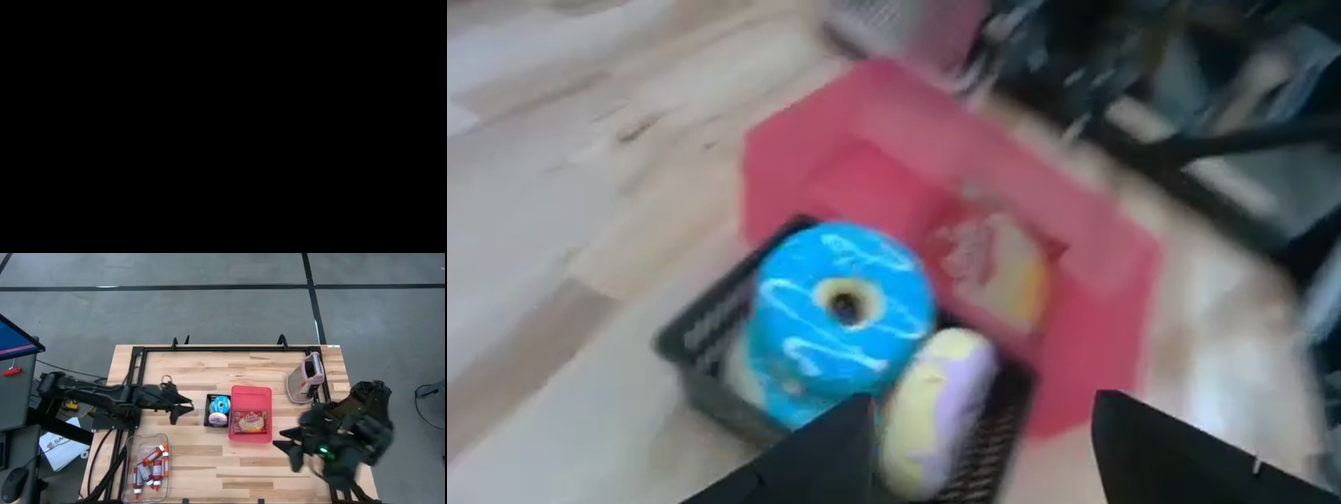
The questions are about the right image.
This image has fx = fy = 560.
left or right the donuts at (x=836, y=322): left
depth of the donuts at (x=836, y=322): 24.1 cm
